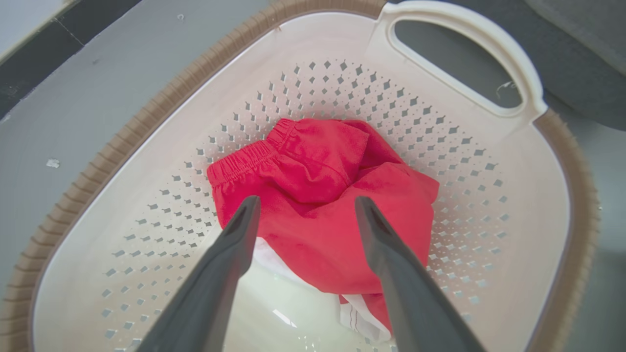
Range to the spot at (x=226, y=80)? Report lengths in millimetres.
Approximately 160mm.
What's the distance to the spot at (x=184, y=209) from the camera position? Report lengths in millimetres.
Approximately 211mm.
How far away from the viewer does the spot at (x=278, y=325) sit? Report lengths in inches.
Approximately 9.5in.
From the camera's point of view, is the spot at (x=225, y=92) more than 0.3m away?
No.
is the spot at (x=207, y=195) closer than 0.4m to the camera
Yes.
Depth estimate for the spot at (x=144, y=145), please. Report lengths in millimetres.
Approximately 142mm.
